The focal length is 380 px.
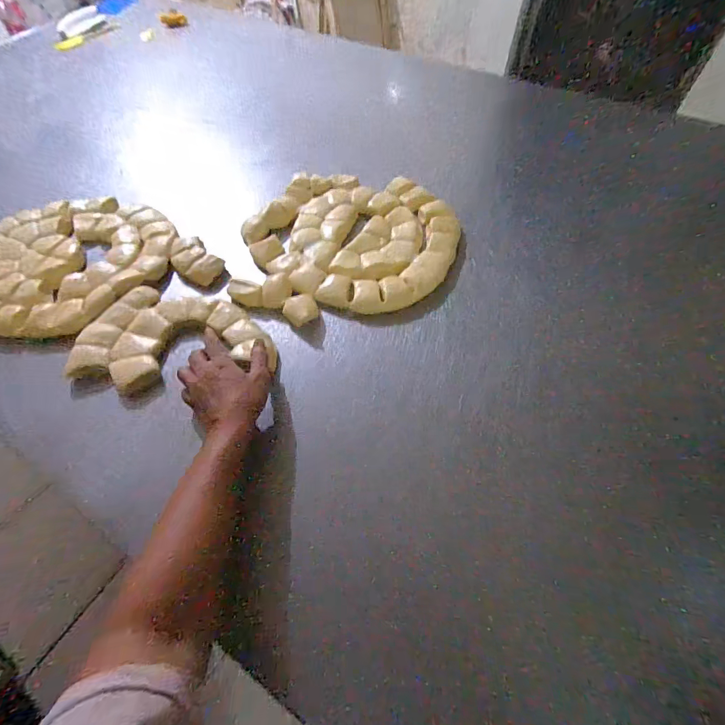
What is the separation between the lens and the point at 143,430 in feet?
1.565

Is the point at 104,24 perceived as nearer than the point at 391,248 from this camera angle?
No

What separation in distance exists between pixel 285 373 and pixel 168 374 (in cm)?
15.4

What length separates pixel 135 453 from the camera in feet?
1.532

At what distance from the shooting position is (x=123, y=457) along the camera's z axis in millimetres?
464

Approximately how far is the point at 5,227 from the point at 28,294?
18.4 centimetres

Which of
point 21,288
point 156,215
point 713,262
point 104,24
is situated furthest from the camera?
point 104,24

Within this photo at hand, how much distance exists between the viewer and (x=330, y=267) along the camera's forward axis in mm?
572

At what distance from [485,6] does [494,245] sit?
232.4 centimetres

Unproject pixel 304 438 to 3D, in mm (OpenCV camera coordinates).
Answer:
(-67, 88, 447)

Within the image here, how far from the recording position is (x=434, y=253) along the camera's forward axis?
1.868ft

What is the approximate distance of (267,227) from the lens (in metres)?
0.632

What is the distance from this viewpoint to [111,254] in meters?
0.610

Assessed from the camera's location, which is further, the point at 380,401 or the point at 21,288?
the point at 21,288

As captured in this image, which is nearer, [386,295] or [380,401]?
[380,401]

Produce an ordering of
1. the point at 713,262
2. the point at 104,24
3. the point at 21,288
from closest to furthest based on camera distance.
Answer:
the point at 713,262 → the point at 21,288 → the point at 104,24

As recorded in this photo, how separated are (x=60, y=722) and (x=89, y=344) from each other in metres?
0.423

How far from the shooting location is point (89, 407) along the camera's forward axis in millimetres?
481

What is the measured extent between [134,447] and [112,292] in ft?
0.765

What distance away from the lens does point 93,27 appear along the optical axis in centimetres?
113.4

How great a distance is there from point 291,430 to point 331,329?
15.8 centimetres

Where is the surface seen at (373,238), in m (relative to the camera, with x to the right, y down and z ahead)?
(0.018, -0.196, 0.602)

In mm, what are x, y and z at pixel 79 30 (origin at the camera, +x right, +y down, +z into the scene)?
(-846, -995, 1118)
